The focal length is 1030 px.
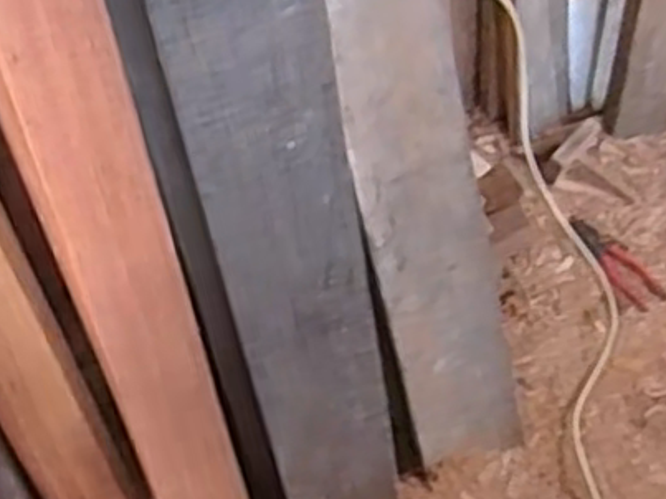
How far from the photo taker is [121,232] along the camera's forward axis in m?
0.989

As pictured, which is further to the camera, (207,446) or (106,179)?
(207,446)

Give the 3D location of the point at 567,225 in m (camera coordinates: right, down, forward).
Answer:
(0.380, -0.040, 1.690)

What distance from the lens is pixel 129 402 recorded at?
1150 mm

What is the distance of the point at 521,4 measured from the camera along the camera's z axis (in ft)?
5.596

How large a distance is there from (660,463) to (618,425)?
0.241 feet

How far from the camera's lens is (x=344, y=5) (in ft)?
3.674

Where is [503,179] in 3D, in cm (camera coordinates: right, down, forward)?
(25.4, -10.6, 154.8)

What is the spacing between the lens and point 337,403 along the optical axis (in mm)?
1235

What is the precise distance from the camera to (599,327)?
62.90 inches

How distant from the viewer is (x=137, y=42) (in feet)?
3.044

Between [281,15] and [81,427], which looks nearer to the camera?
[281,15]

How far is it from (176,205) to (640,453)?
31.67 inches

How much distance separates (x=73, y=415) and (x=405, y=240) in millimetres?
464

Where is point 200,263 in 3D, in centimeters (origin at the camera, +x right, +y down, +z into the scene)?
(-14.1, 1.5, 109.3)

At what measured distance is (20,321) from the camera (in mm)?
1161

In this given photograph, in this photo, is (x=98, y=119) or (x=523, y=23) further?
(x=523, y=23)

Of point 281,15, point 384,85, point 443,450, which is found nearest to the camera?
point 281,15

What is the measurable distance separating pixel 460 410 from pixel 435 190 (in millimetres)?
339

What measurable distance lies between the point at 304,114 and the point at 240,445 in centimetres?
51.4

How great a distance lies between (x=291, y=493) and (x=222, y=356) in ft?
0.920

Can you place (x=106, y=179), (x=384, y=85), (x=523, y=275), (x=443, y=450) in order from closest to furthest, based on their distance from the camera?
(x=106, y=179), (x=384, y=85), (x=443, y=450), (x=523, y=275)

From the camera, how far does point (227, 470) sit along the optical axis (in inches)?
48.59
